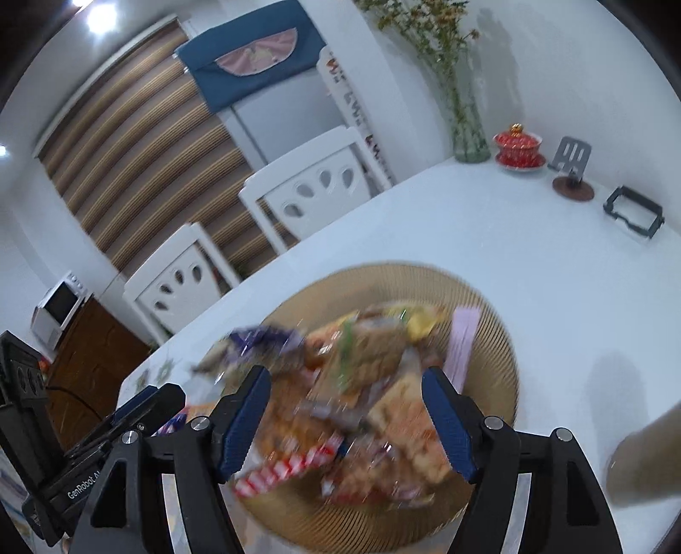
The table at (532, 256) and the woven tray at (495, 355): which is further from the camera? the table
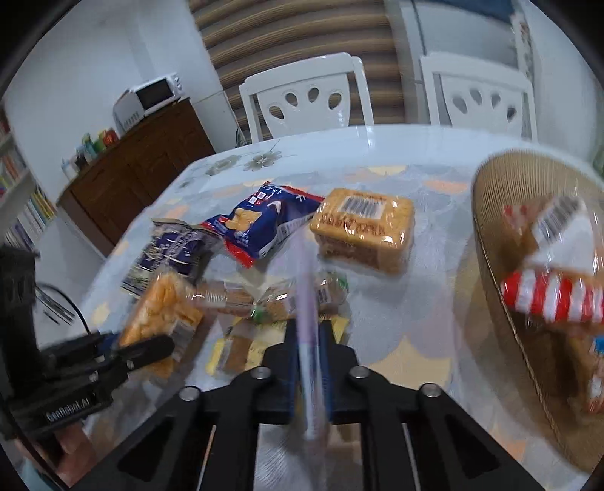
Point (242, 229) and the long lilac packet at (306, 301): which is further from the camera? point (242, 229)
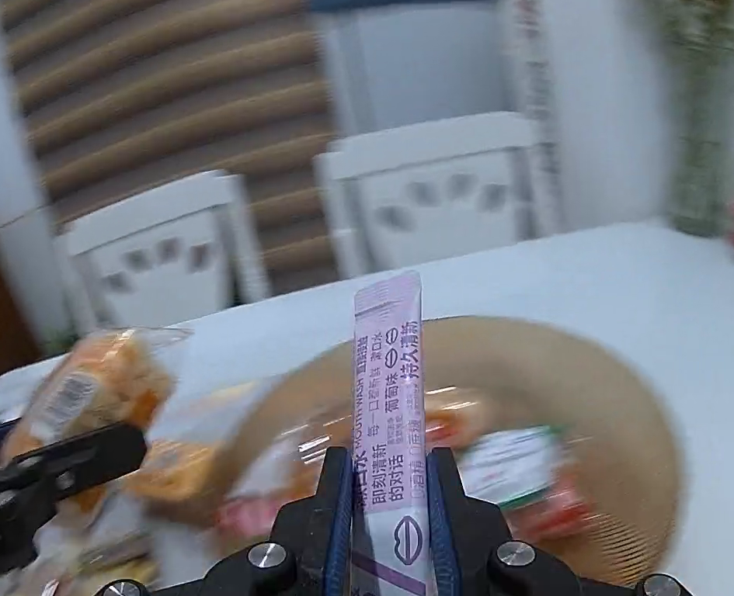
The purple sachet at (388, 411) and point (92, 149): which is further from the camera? point (92, 149)
